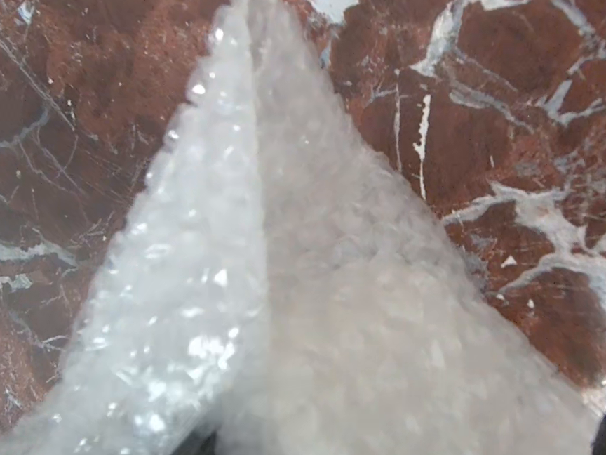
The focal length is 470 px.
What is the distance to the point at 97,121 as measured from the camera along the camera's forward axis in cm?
23.9

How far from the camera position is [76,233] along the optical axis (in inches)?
10.53

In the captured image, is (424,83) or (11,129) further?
(11,129)

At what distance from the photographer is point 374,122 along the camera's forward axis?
155 millimetres

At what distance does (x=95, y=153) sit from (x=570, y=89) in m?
0.21

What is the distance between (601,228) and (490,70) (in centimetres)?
5.4

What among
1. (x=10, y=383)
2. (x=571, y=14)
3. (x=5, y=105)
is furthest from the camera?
(x=10, y=383)

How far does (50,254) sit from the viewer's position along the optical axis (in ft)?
0.94

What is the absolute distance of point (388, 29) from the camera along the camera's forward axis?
0.14 metres

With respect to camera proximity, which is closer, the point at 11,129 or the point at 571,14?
the point at 571,14

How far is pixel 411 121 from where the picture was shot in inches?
5.81

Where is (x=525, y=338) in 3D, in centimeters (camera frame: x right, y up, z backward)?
(7.0, -3.3, -14.3)

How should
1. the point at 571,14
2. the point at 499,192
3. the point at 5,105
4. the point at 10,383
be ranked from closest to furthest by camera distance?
1. the point at 571,14
2. the point at 499,192
3. the point at 5,105
4. the point at 10,383

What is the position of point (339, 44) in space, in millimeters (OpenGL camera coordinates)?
(13, 58, -156)

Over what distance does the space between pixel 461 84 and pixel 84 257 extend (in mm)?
209

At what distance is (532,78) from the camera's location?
12.2 cm

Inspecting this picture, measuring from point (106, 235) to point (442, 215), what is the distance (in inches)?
6.73

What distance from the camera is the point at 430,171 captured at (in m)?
0.15

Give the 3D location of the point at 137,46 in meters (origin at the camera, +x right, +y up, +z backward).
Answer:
(-0.067, 0.072, -0.212)

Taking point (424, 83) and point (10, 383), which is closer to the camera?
point (424, 83)

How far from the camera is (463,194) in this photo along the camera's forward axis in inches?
5.64

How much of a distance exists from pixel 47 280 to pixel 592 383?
0.885 feet

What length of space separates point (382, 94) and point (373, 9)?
0.03 meters
